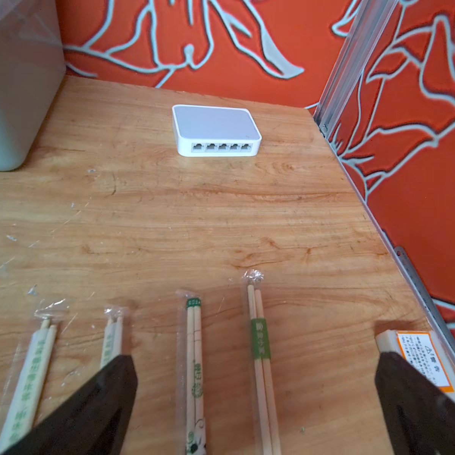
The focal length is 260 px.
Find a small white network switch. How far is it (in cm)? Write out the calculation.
Pixel: (214, 131)
Endpoints: (174, 130), (258, 130)
Apparent span = 258 - 174 = 84 px
Physical span ~ 10.5 cm
Depth = focal length * physical span / apparent span = 260 * 10.5 / 84 = 32.5 cm
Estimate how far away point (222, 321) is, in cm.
20.0
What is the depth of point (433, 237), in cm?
31.4
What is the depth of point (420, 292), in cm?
32.8
